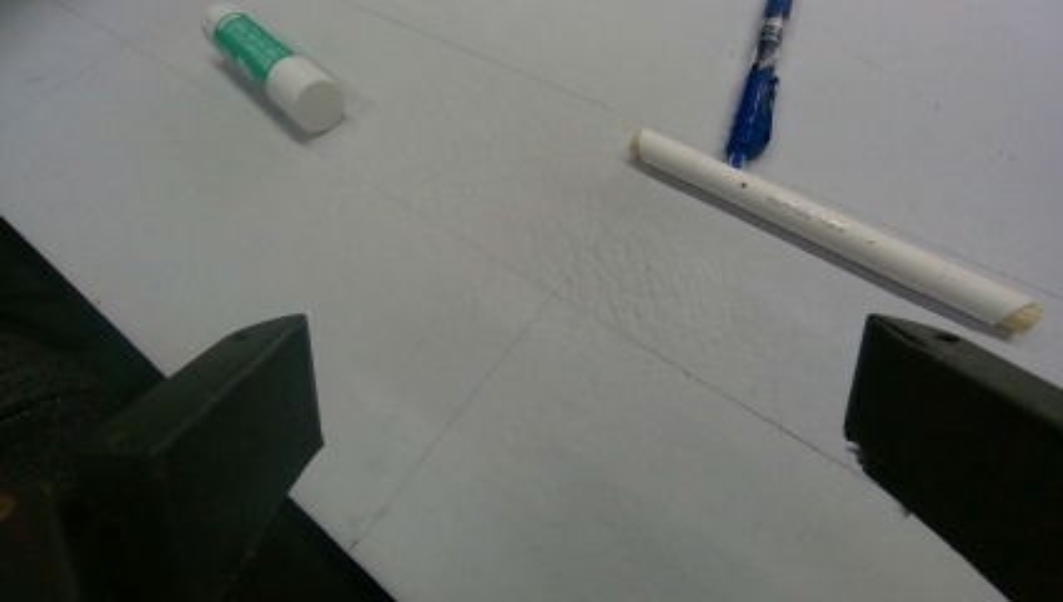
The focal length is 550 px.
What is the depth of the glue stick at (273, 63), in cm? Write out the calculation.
Real size: about 2.2 cm
Opposite edges: (255, 83), (288, 49)
Size in the image = sqrt((288 - 255)^2 + (83 - 49)^2) = 47 px
Depth = focal length * real size / size in the image = 550 * 2.2 / 47 = 25.7 cm
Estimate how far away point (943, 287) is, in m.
0.184
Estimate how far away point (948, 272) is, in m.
0.184
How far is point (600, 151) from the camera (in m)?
0.235
